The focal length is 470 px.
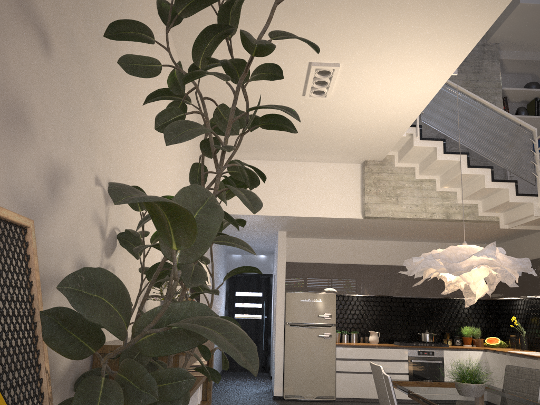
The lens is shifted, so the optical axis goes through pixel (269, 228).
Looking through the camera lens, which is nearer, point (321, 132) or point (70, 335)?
point (70, 335)

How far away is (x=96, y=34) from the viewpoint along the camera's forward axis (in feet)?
7.05

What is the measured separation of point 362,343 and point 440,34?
222 inches

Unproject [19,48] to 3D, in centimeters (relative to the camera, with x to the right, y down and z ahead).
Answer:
(-79, -57, 148)

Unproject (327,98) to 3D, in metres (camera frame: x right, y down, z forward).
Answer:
(0.58, -1.32, 4.75)

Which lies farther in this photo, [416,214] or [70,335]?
[416,214]

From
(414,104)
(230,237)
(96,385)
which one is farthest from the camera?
(414,104)

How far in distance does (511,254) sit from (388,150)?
351cm

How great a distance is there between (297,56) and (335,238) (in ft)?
15.7

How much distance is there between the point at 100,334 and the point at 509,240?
8403mm

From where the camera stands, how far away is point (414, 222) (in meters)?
6.86

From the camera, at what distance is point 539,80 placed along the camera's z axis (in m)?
7.43

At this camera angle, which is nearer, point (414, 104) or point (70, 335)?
point (70, 335)

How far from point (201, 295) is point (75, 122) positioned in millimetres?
4693

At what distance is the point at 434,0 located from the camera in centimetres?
330

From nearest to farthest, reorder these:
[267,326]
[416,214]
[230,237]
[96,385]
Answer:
[96,385], [230,237], [416,214], [267,326]

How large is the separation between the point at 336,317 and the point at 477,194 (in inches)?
129

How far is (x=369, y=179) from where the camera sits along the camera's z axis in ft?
21.8

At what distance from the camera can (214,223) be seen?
1072 millimetres

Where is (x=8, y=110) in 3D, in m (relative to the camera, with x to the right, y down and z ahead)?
(-0.80, -0.36, 1.43)

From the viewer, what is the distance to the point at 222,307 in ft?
33.3

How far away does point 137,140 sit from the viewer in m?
2.90

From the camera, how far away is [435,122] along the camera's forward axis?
586 centimetres
